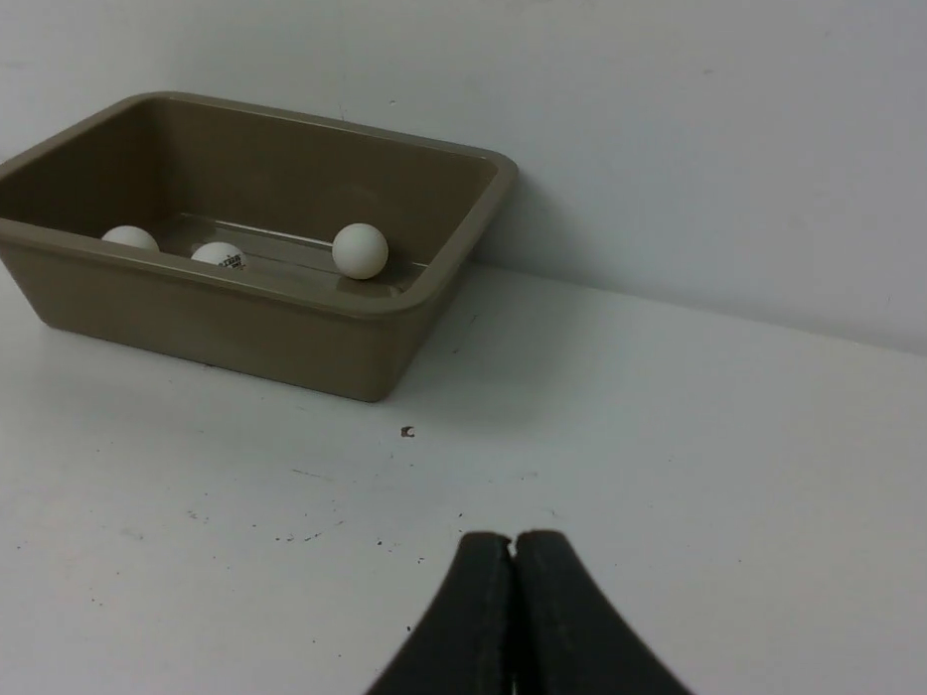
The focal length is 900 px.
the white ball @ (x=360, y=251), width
Approximately 1.6 in.
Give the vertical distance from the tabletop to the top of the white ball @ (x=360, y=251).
It reaches 1.5 in.
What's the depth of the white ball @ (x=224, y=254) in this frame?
The depth is 23.9 in.
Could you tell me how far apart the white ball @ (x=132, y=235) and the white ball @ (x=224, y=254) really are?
About 2.6 in, straight-line.
